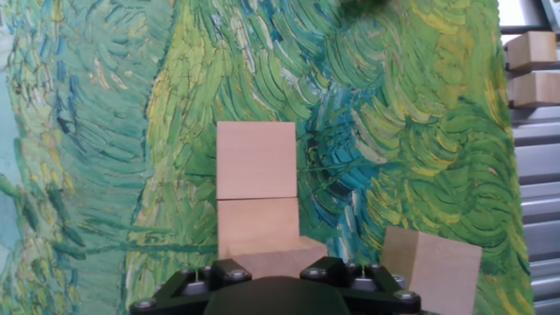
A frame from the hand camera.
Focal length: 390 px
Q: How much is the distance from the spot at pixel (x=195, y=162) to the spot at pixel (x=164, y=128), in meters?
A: About 0.040 m
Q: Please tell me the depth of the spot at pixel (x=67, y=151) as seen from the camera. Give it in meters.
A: About 0.328 m
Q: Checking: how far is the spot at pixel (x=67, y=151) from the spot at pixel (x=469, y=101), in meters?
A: About 0.377 m
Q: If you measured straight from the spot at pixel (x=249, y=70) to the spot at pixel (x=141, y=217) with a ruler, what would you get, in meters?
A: About 0.160 m
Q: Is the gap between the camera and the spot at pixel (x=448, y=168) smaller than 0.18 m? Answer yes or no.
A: No
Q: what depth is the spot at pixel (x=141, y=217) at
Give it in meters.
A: About 0.334 m
